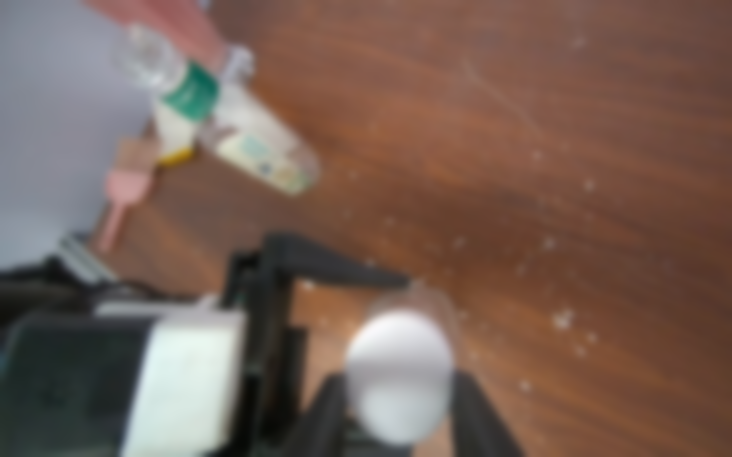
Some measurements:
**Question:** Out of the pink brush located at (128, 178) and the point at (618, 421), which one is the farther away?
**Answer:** The pink brush located at (128, 178).

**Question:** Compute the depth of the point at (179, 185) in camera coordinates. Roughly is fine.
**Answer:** Approximately 47cm.

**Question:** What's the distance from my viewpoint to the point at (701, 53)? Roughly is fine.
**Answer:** Approximately 26cm.

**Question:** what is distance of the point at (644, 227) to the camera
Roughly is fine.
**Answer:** Approximately 24cm.

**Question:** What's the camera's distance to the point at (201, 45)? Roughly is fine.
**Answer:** Approximately 42cm.

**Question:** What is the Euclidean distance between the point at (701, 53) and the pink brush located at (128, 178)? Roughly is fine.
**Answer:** Approximately 80cm.

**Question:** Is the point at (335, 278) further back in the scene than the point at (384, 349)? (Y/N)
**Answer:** Y.

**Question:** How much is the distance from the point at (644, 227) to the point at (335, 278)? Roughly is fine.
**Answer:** Approximately 29cm.

